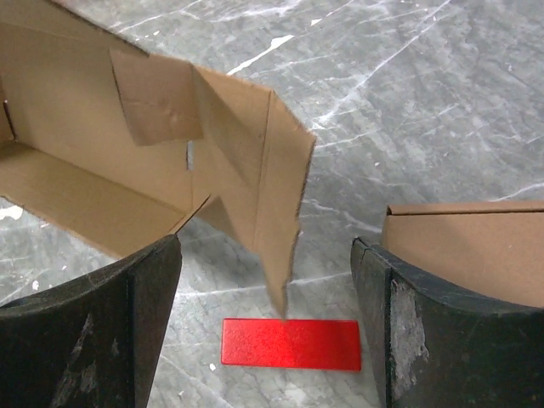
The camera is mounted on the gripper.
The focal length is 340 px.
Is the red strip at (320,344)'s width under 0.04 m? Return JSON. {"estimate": true}
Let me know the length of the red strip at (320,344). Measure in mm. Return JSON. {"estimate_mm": 86}
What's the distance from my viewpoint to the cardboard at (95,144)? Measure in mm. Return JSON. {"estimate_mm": 218}
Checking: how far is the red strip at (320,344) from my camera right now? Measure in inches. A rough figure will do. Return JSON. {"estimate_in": 8}
